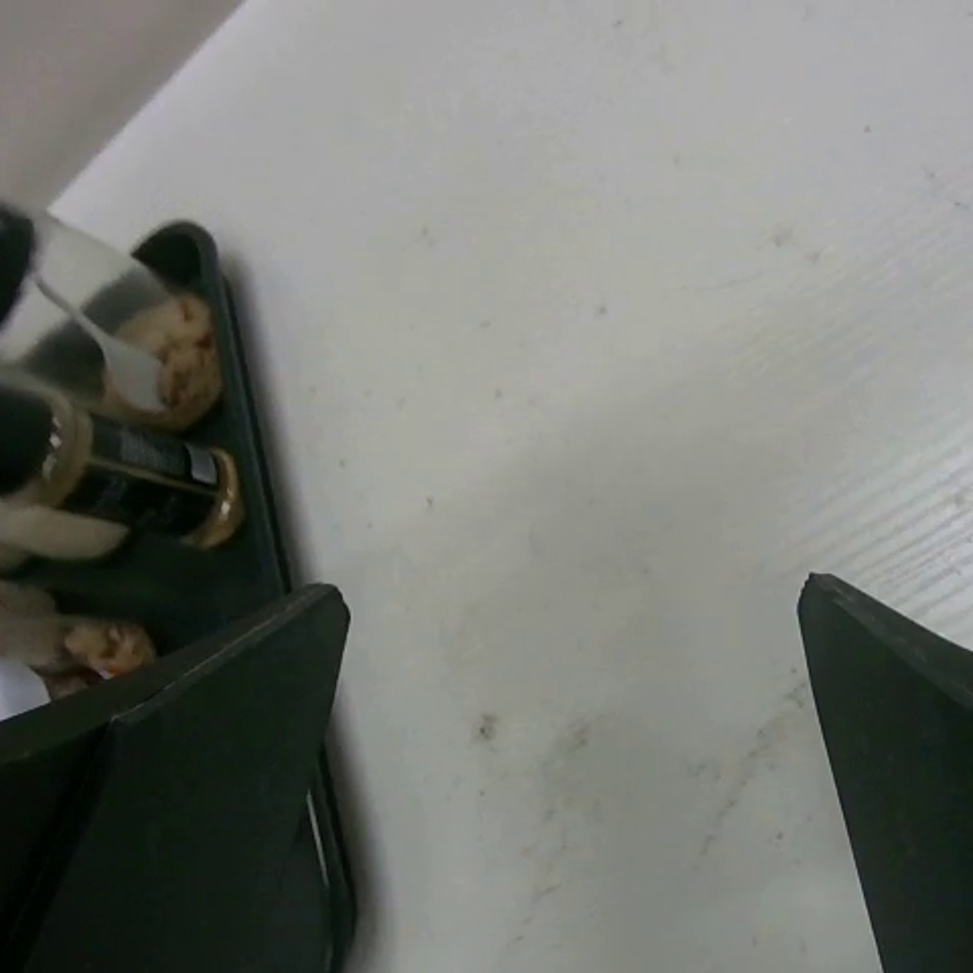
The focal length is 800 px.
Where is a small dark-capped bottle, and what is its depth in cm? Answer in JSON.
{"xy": [23, 446], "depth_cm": 25.0}
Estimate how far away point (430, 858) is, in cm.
24.0
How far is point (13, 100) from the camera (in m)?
0.46
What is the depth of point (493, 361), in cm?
27.9
